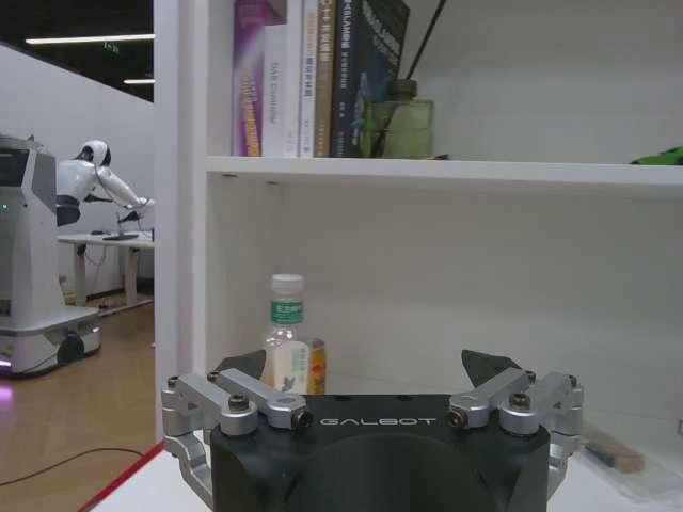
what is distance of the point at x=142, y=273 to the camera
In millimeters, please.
about 4616 mm
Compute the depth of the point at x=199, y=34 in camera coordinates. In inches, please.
about 19.0 in
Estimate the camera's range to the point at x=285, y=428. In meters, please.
about 0.127 m
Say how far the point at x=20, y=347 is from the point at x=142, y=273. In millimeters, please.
about 2364 mm
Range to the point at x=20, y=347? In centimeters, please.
about 231.5 cm
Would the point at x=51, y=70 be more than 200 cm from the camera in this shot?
yes
